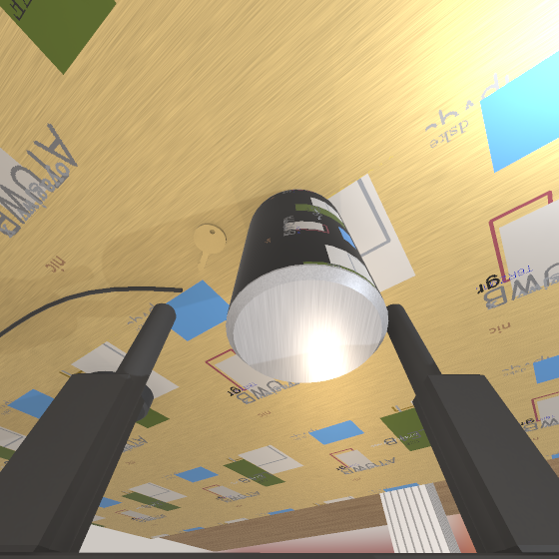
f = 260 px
Distance the end effector must still advance to draw even with the key located at column 209, row 242 in m?
Answer: 0.085 m
hmm, the spot at pixel column 555, row 219... left of my hand or right?
Answer: right
I need the distance from the fingertips to the can located at column 303, row 293. (in m)
Answer: 0.038 m
